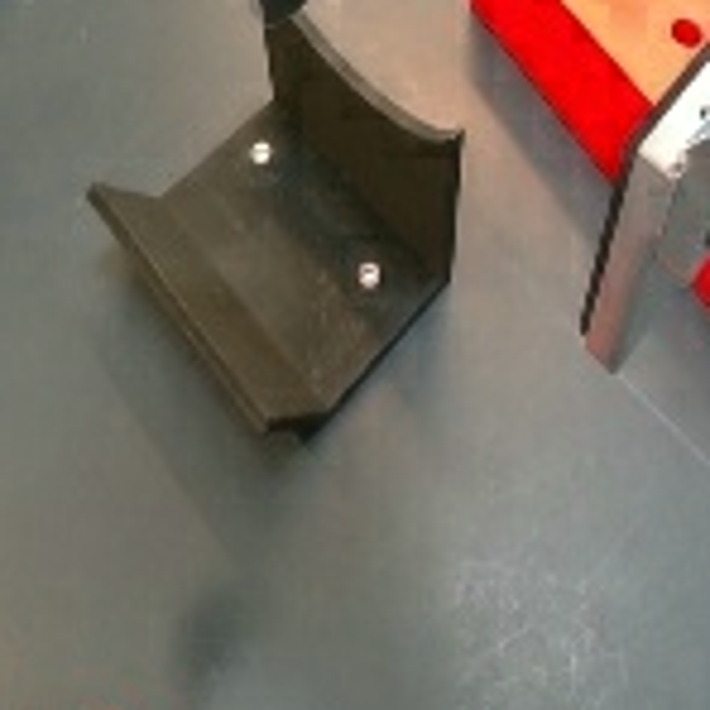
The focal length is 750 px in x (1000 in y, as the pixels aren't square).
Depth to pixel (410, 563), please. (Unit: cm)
29.3 centimeters
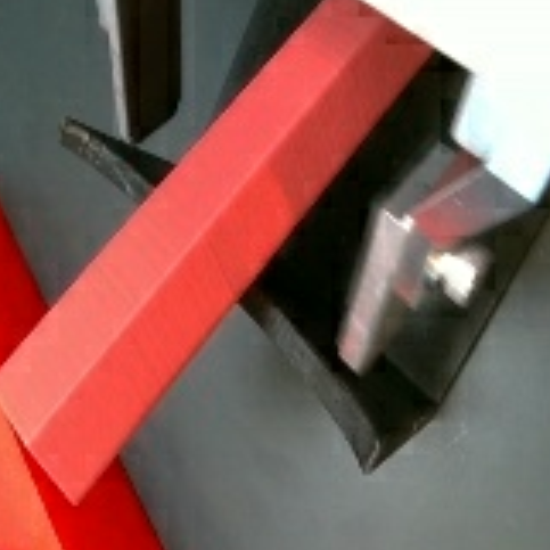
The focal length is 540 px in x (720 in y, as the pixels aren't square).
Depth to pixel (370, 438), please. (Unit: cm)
12.2 centimeters
